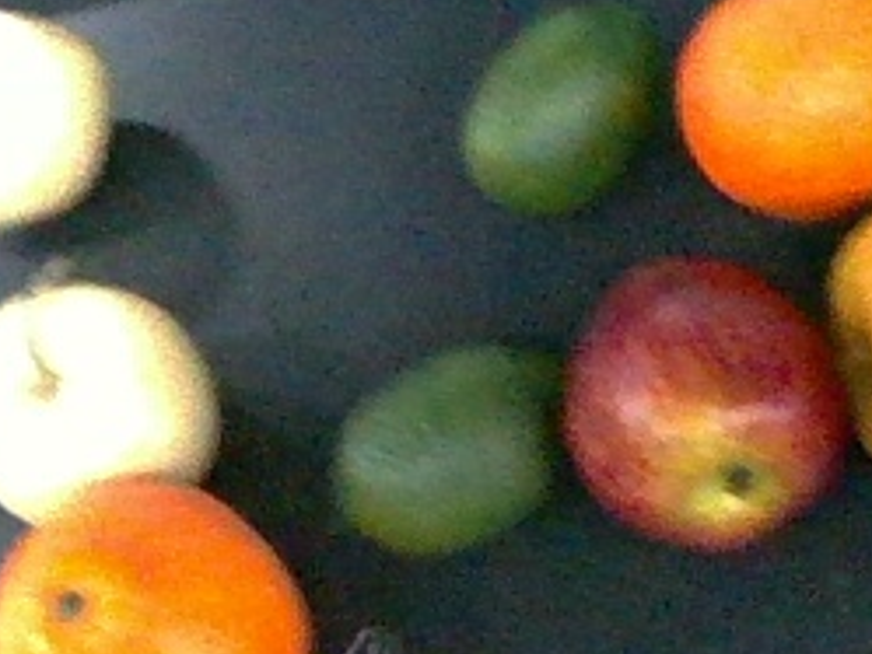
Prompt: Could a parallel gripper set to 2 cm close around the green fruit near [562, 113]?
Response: no

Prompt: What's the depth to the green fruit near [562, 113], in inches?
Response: 17.6

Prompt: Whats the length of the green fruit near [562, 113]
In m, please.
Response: 0.078

